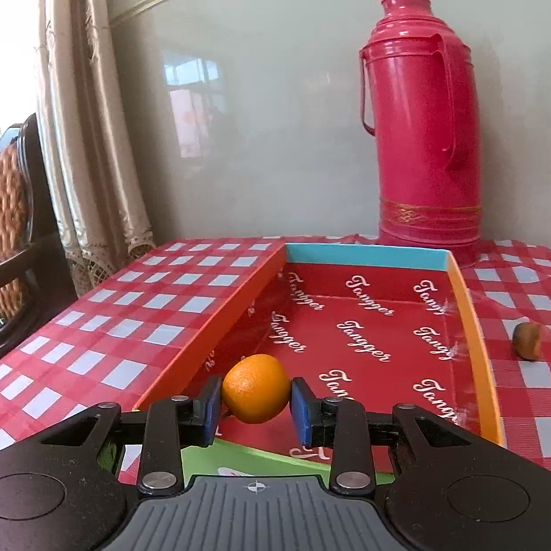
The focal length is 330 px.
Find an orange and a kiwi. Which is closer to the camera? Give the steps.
Orange: at (257, 385), depth ≈ 13.5 cm
Kiwi: at (527, 334), depth ≈ 19.1 cm
Depths: 13.5 < 19.1
Closer: orange
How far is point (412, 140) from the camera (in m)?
0.309
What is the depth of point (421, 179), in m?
0.325
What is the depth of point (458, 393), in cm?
18.0
